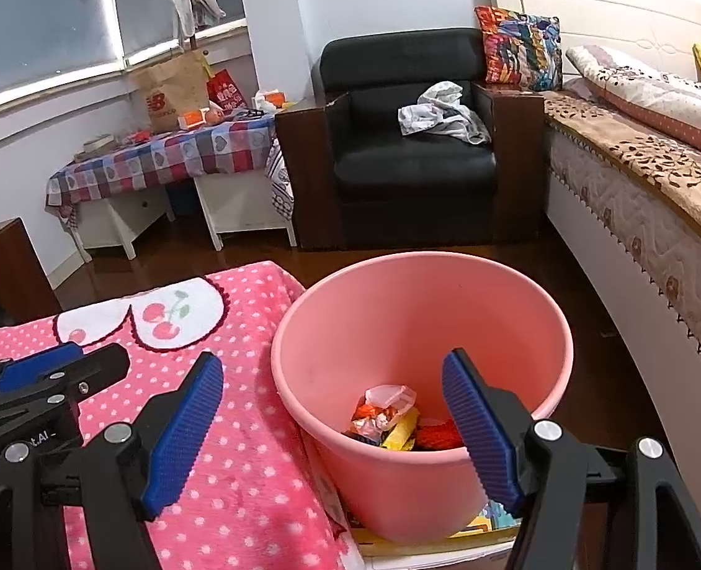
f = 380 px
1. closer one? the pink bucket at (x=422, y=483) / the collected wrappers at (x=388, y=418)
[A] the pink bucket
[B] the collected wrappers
A
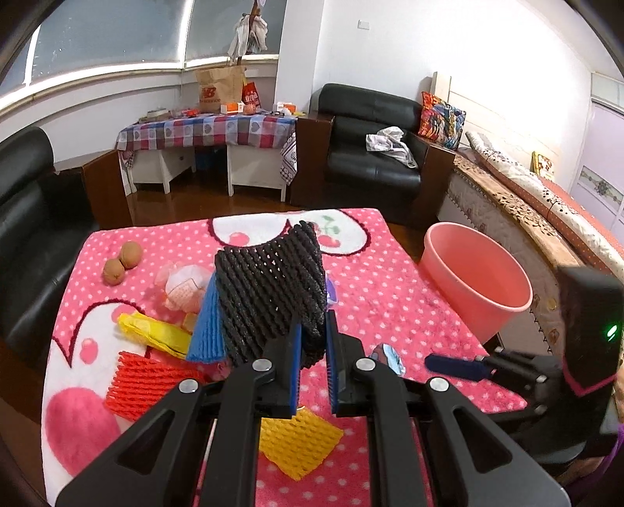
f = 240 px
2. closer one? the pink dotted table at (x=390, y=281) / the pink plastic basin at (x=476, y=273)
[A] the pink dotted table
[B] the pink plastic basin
A
